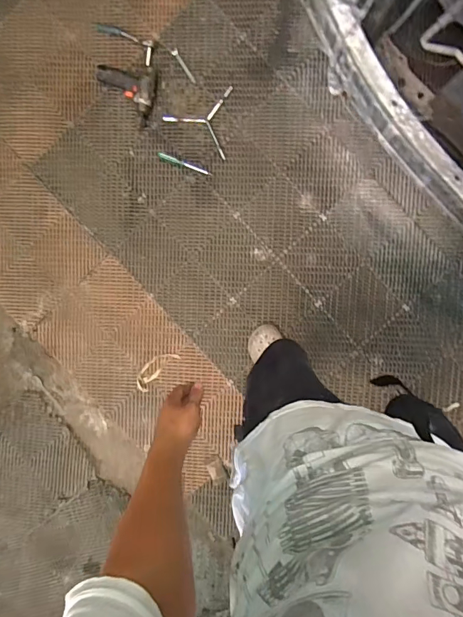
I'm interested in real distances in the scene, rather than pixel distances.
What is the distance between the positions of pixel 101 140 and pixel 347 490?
4.373ft

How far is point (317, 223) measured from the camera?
4.357 feet

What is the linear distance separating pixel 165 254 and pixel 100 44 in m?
0.701

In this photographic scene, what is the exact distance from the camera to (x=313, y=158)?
4.315ft

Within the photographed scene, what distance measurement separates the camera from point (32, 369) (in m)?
1.430

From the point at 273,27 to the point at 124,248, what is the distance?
0.840 meters

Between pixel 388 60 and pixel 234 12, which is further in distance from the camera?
pixel 234 12

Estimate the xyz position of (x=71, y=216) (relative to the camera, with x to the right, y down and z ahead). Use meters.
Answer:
(-0.542, -0.313, 1.378)

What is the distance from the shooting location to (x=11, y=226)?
1375mm

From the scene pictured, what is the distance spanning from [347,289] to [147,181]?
74.8 cm

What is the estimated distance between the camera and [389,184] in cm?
130.1

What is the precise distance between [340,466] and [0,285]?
4.537 ft

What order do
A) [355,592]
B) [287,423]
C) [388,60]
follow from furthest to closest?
[388,60] > [287,423] > [355,592]

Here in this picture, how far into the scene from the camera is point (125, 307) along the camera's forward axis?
1.390 meters

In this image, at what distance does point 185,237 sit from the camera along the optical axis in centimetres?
135.6

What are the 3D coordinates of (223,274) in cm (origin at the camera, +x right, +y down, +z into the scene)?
(-2.6, -11.2, 136.4)

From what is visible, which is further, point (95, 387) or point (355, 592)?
point (95, 387)

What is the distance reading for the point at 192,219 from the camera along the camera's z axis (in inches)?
53.18

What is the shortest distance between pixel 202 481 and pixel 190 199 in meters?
0.961

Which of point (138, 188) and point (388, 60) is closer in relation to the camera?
point (388, 60)

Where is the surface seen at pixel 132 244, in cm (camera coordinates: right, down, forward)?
(-33.3, -21.5, 137.5)

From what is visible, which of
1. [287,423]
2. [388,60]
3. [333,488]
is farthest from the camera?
[388,60]

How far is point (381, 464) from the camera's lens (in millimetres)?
364
